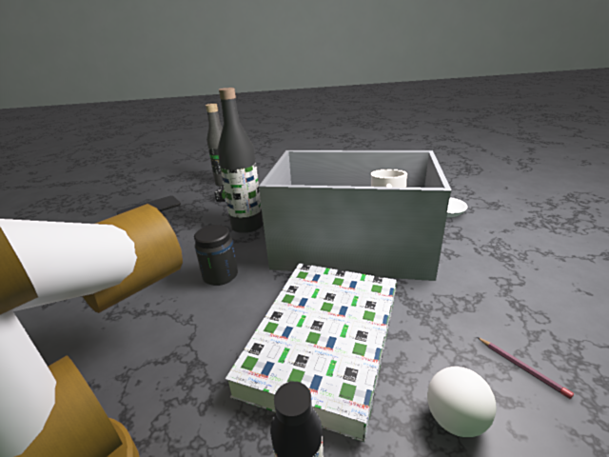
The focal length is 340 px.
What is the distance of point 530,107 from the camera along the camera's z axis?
70.32 inches

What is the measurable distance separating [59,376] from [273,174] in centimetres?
42.7

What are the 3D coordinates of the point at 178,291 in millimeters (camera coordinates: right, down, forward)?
(-223, 112, 603)

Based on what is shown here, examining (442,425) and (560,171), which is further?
(560,171)

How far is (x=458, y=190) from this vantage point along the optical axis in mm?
915

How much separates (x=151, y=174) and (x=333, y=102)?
143.3 cm

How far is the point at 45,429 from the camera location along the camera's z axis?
26.1 cm

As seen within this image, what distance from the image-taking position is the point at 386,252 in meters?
0.582

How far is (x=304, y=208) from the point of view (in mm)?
569

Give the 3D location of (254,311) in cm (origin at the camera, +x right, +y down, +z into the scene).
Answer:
(-8.0, 13.4, 54.9)

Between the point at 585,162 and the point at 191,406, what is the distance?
4.129 ft

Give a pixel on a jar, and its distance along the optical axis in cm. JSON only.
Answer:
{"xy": [215, 254], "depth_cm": 57.5}

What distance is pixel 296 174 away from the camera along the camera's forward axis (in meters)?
0.750

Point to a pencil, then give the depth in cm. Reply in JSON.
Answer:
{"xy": [529, 369], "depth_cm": 42.3}

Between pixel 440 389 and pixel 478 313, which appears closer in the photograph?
pixel 440 389

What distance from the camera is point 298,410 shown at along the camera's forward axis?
0.260 m

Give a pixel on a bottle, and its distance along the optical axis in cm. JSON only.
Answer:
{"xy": [295, 423], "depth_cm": 26.1}

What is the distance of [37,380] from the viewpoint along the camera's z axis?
0.259 metres

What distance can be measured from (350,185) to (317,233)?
19.8 cm

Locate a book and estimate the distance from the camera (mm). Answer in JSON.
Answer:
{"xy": [321, 346], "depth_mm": 436}

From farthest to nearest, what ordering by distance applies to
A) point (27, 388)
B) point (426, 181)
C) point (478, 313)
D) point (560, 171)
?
point (560, 171), point (426, 181), point (478, 313), point (27, 388)
